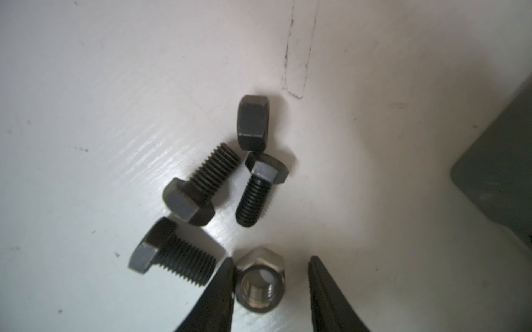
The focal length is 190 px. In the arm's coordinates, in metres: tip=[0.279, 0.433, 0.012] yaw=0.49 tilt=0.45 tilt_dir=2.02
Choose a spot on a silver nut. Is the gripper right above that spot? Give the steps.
Silver nut: at (260, 283)
Going straight down, the gripper lands at: (269, 270)
Gap right in the image ≈ -0.005 m
Gap up in the image ≈ -0.005 m
Image right, in the arm's axes = (cos(yaw), sin(yaw)) = (cos(0.49), sin(0.49)) = (0.882, 0.471)
Image up, in the arm's axes = (-sin(yaw), cos(yaw)) = (-0.471, 0.882)
Move = gap right × image right + gap up × image up = -0.005 × (0.882, 0.471) + (-0.005) × (-0.471, 0.882) = (-0.002, -0.007) m
Goal = tip + move = (0.279, 0.433) + (-0.002, -0.007) = (0.277, 0.426) m
Distance to move = √((-0.002)² + (-0.007)²) = 0.007 m
Lined up (within 0.02 m)? 0.007 < 0.02, so yes
